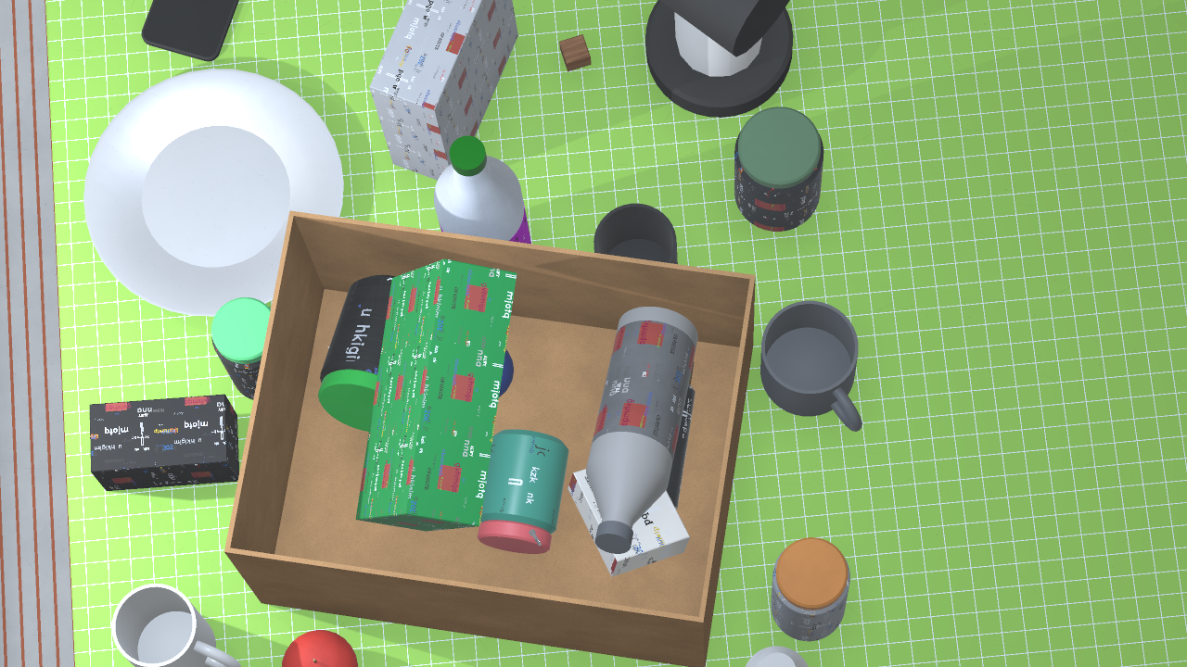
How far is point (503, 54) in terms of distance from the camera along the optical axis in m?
2.966

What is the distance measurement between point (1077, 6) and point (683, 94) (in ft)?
1.246

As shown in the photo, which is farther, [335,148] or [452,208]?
[335,148]

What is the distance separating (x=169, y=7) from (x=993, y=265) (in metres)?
0.807

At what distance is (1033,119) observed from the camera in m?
2.961

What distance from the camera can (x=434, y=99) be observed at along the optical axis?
2.769 m

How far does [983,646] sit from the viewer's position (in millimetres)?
2829

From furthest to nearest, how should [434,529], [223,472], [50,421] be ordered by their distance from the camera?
[50,421] → [223,472] → [434,529]

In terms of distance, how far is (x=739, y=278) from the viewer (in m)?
2.703

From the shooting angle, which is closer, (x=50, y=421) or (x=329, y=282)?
(x=329, y=282)

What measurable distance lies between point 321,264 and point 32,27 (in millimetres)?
1281

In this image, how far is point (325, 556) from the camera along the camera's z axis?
287.2 centimetres

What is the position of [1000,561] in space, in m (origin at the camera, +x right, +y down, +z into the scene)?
(0.361, 0.203, 2.849)

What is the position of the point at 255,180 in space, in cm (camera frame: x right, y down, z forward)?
(-31.3, -14.2, 297.1)

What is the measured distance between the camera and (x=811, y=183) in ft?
9.325

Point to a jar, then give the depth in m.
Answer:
(810,589), 2.698 m

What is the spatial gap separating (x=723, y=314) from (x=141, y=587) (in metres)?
0.558

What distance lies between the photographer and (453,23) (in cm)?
278.8
